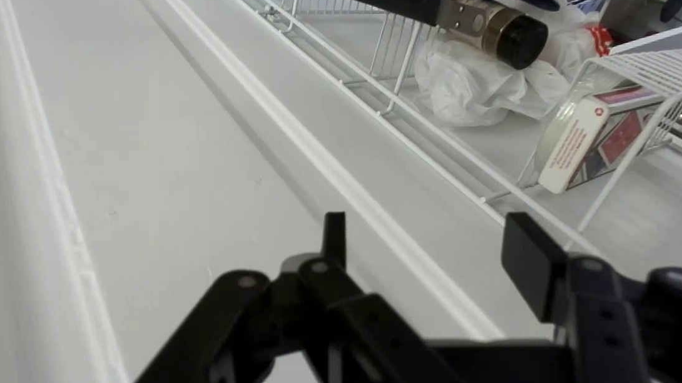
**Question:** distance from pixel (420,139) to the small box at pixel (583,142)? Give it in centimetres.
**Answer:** ~14.9 centimetres

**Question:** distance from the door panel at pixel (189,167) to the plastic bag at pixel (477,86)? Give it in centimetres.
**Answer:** ~25.8 centimetres

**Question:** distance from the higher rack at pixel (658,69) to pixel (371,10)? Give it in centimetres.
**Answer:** ~44.7 centimetres

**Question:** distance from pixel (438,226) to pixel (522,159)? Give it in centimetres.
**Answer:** ~14.8 centimetres

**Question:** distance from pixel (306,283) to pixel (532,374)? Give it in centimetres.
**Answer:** ~5.5 centimetres

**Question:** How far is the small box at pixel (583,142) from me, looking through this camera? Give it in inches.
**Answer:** ~11.0 inches

